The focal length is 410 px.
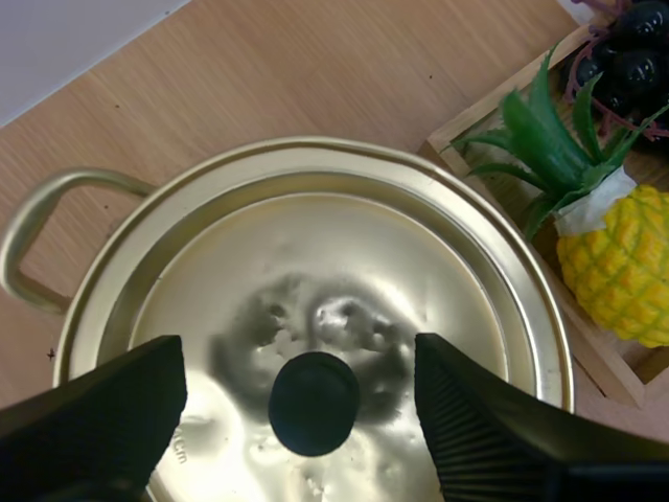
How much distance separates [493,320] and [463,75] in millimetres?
149

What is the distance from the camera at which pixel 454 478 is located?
83 millimetres

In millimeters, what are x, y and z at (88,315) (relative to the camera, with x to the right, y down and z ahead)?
(-83, 23, 134)

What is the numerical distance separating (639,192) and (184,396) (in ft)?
0.589

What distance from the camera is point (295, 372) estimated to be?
11.0cm

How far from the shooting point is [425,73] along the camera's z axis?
226mm

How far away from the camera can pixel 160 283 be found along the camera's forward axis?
0.141m

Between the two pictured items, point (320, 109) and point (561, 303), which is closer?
point (561, 303)

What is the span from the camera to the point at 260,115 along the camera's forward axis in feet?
0.728

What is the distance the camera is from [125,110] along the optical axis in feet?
0.724

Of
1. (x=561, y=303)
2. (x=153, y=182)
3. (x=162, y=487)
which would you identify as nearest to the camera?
(x=162, y=487)

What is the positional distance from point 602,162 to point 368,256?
0.107 m

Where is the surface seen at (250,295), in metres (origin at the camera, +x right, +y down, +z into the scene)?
(-0.030, 0.017, 0.138)

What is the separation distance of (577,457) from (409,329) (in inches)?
3.37

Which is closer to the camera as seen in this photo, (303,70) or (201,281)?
(201,281)

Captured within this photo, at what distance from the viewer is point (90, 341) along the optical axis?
0.439 ft

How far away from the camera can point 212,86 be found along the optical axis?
0.223m

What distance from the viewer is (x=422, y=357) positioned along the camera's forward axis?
106 mm

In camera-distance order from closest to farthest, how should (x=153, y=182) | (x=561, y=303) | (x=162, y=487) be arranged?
(x=162, y=487) → (x=561, y=303) → (x=153, y=182)

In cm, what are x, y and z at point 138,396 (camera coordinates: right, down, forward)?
(-4.4, 3.3, 8.9)

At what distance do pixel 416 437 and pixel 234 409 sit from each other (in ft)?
0.196

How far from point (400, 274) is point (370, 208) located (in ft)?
0.084
